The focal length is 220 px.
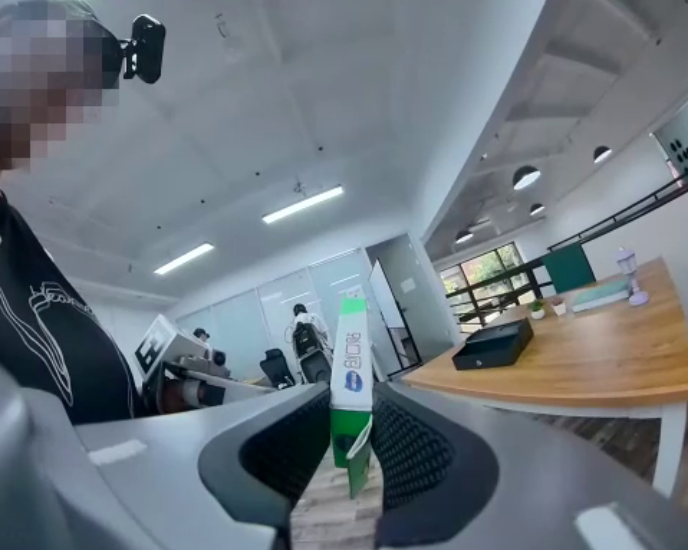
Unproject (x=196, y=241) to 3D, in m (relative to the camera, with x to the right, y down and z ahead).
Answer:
(-3.003, -0.675, 3.952)

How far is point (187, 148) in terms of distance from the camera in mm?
2353

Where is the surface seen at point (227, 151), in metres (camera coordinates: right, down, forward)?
(-1.652, -1.737, 2.651)

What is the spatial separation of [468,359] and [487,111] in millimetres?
1843

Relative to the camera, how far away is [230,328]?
13.084 feet

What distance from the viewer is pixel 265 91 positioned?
2.069 m

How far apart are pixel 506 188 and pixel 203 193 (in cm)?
739.0

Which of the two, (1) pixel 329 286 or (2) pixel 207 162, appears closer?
(2) pixel 207 162

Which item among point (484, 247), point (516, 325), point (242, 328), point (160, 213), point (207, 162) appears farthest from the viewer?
point (484, 247)

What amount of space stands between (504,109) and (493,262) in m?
6.475

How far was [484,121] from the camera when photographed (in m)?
1.356

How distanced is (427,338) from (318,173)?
3.657m

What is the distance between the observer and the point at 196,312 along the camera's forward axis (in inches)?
164.46

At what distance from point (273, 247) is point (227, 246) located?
97.9cm

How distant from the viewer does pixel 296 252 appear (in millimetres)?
4155

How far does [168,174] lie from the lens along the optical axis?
2.560 m

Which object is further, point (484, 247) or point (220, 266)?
point (484, 247)

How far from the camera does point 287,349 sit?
3.756 m

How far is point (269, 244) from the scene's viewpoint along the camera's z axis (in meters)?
4.429

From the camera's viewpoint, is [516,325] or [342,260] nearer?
[516,325]

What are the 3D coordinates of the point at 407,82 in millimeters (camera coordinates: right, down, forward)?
(755, -2425, 2135)

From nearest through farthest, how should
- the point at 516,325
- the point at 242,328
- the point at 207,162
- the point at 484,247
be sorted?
the point at 516,325 < the point at 207,162 < the point at 242,328 < the point at 484,247

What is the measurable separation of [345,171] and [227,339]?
12.748 feet
